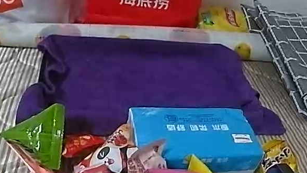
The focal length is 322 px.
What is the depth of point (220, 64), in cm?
58.5
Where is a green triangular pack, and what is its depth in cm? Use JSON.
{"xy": [40, 134], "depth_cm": 36.3}
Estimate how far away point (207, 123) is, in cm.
40.1
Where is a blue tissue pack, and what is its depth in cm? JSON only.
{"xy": [190, 143], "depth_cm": 37.3}
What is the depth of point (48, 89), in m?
0.46
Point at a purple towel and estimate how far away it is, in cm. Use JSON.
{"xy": [140, 76], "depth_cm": 55.5}
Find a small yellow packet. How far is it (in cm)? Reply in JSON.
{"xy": [277, 154], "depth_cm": 38.9}
